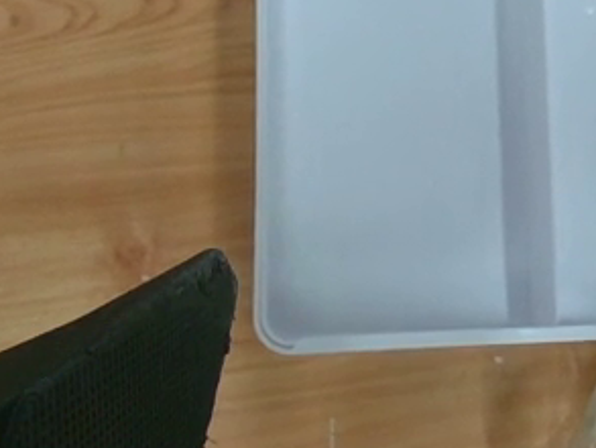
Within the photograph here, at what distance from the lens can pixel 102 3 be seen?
1.129 feet

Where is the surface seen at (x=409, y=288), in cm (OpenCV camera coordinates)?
(4.3, 2.4, 33.3)

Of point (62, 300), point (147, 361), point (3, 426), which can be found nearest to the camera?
point (3, 426)

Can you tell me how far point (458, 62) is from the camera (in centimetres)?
34.2

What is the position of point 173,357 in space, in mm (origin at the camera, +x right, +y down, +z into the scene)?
(-17, 19, 131)

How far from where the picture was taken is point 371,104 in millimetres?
340

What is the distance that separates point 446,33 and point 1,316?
0.192m

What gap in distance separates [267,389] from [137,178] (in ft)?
0.296

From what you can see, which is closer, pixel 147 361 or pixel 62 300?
pixel 147 361

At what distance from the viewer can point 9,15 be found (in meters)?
0.343

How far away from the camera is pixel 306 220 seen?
0.335m

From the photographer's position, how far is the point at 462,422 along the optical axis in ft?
1.086

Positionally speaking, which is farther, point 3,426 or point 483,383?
point 483,383

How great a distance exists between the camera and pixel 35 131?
1.112 feet

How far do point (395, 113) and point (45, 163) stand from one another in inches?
5.01

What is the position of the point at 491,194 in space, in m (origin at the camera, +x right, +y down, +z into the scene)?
(0.076, -0.012, 0.337)

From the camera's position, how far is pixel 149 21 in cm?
34.4

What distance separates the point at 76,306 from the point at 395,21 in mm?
158

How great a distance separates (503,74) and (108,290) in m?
0.169

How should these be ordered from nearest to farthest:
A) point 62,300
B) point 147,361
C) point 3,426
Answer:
point 3,426 < point 147,361 < point 62,300

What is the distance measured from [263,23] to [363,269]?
0.317ft

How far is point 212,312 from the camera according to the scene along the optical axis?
0.147 metres
